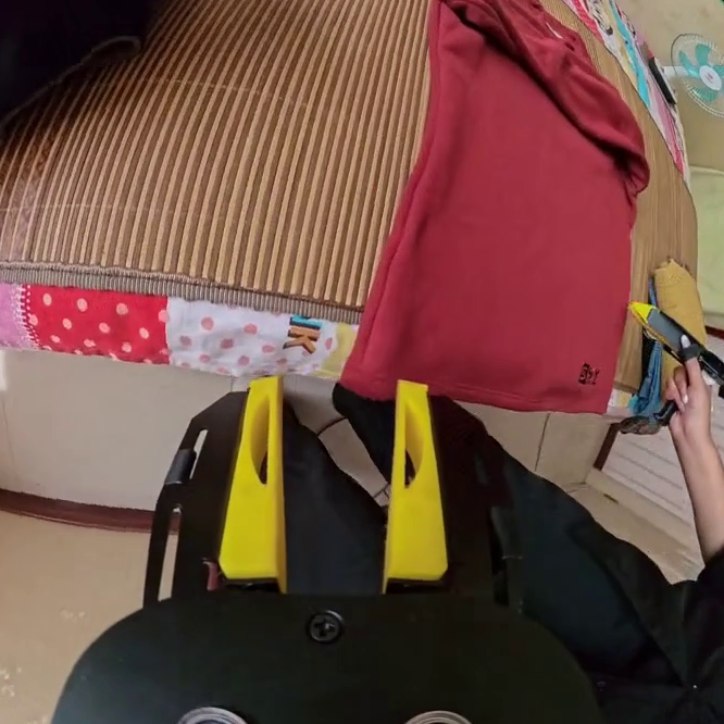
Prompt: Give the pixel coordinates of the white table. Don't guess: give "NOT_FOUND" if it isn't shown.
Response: NOT_FOUND

